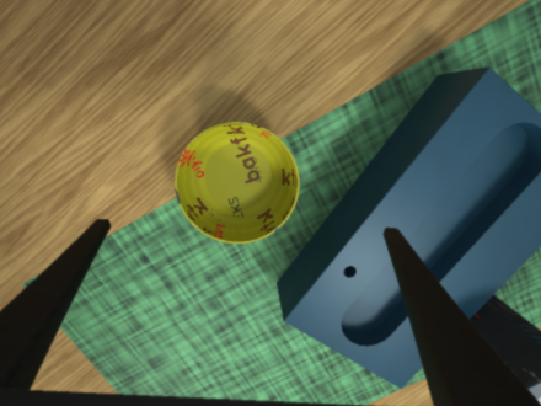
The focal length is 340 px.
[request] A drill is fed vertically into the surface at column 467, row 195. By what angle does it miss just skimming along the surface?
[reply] 90 degrees
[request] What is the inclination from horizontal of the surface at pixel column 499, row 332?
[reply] 90 degrees
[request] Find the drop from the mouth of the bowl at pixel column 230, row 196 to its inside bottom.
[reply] 0.030 m
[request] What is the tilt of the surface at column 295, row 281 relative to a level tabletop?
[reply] 90 degrees
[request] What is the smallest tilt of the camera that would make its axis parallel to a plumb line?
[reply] 17 degrees
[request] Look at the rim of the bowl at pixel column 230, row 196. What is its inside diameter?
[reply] 0.078 m
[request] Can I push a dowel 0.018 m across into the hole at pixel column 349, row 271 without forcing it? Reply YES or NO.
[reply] NO
